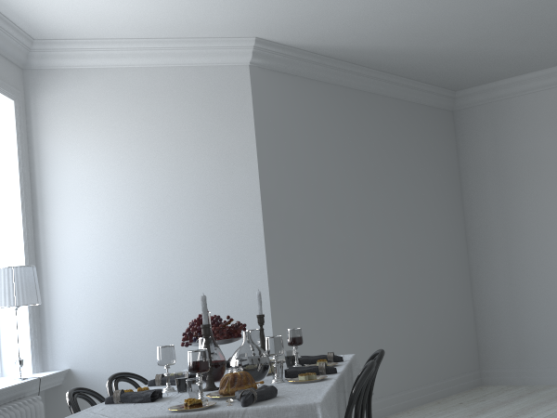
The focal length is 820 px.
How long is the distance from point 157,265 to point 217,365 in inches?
102

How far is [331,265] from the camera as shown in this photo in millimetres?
7381

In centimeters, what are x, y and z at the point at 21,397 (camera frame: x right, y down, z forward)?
(-169, 125, 559)

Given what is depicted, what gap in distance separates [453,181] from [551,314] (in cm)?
184

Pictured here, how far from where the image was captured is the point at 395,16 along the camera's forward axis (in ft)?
21.4

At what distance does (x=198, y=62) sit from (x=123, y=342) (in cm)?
231

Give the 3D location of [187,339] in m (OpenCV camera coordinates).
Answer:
(-0.50, 0.72, 4.56)

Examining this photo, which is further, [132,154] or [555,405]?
[555,405]

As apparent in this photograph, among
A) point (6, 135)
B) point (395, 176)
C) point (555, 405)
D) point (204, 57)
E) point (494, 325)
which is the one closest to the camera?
point (6, 135)

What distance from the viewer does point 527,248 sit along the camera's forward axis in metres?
8.79

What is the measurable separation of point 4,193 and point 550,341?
564 centimetres

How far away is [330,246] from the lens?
7.41 metres

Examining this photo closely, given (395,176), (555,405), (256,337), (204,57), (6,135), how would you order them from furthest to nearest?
(395,176) → (555,405) → (204,57) → (6,135) → (256,337)

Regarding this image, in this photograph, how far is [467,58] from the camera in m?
7.93

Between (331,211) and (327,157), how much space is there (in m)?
0.50

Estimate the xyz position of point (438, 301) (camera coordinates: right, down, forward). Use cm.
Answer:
(171, 99, 867)

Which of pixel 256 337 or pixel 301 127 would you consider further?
pixel 301 127

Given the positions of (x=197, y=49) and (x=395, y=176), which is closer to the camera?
(x=197, y=49)

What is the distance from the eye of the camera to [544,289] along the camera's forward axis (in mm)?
8645

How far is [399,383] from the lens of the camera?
7929mm

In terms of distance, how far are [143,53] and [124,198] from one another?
116cm

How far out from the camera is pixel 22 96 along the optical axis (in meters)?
6.54

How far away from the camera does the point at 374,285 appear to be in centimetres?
783
